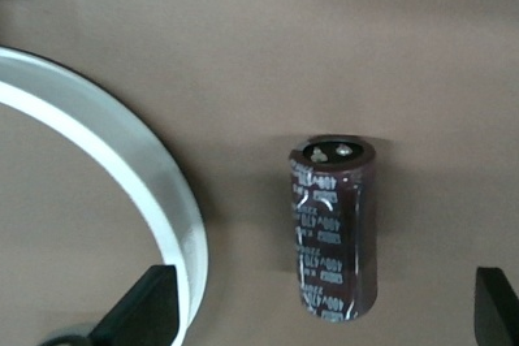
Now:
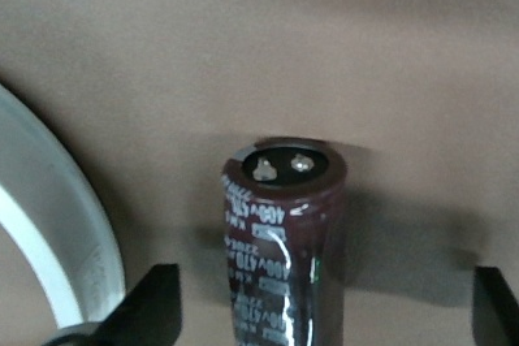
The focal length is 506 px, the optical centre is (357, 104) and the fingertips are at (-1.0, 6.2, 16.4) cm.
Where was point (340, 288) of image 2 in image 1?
[376, 243]
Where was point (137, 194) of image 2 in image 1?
[219, 184]
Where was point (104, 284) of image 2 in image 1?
[195, 253]
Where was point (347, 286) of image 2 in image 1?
[382, 241]
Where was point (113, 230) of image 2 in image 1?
[200, 214]
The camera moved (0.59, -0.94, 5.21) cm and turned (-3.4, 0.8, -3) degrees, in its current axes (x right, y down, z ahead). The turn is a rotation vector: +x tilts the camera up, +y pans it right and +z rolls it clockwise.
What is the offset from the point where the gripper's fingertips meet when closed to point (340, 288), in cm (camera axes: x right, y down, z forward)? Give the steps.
In image 1: (376, 243)
Lens distortion: small
Without the rotation = (376, 243) rotated by (3.4, -0.8, 3) degrees = (362, 212)
Shift in y = 212 − 288 = -76 px
Pixels from centre = 212 − 104 = 108 px
Depth = (focal length × move down − pixels from centre × move ahead) / shift = (506 × (-0.94) − 108 × 5.21) / (-76) = (-475.64 − 562.68) / (-76) = -1038.32 / (-76) = 13.7 cm
Right of the camera = (x − centre x) × depth / focal length = (340 − 357) × 13.7 / 506 = -0.5 cm
Down from the camera = (y − centre y) × depth / focal length = (288 − 104) × 13.7 / 506 = 5.0 cm
Offset = (right, down, depth) − fingertips = (-0.5, 5.0, 13.7) − (-1.0, 6.2, 16.4) = (0.5, -1.2, -2.7) cm
Would closing now pinch that exact spot? maybe
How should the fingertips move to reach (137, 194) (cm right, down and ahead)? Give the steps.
In image 1: (219, 184)
Lens distortion: small
Without the rotation = (219, 184) rotated by (3.4, -0.8, 3) degrees = (209, 146)
Shift in x = 209 − 137 = 72 px
Pixels from centre = 209 − 357 = -148 px
Depth = (focal length × move right − pixels from centre × move ahead) / shift = (506 × 0.59 − (-148) × 5.21) / 72 = (298.54 − (-771.08)) / 72 = 1069.62 / 72 = 14.9 cm
Right of the camera = (x − centre x) × depth / focal length = (137 − 357) × 14.9 / 506 = -6.5 cm
Down from the camera = (y − centre y) × depth / focal length = (194 − 104) × 14.9 / 506 = 2.7 cm
Offset = (right, down, depth) − fingertips = (-6.5, 2.7, 14.9) − (-1.0, 6.2, 16.4) = (-5.5, -3.5, -1.5) cm
Would closing now pinch that exact spot? no
